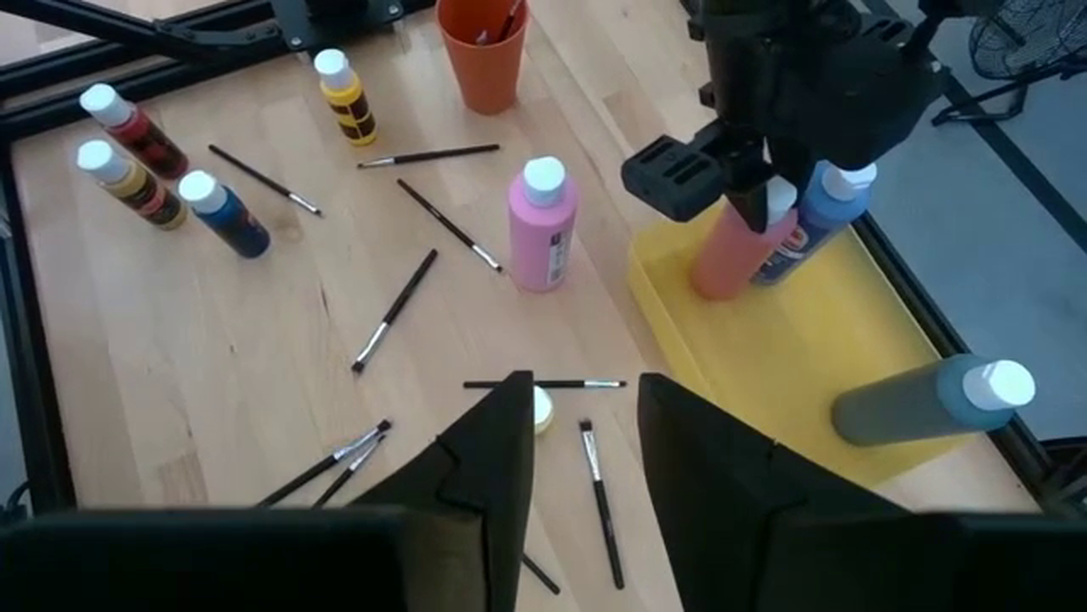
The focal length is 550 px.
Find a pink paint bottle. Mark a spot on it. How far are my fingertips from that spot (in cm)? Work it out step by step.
Where the fingertips would meet: at (594, 396), depth ≈ 10.9 cm
Pink paint bottle: at (546, 196), depth ≈ 36.4 cm
Ahead = object depth − fingertip depth = 36.4 − 10.9 = 25.5 cm
Right of the fingertips ≈ -0.7 cm
Down from the fingertips ≈ -8.8 cm
Total distance = √(ahead² + right² + down²) = √(25.5² + (-0.7)² + (-8.8)²) = 27.0 cm
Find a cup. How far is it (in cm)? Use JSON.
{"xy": [484, 62], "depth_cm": 48.9}
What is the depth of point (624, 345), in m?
0.49
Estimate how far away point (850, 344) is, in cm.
50.0
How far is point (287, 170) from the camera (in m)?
0.54
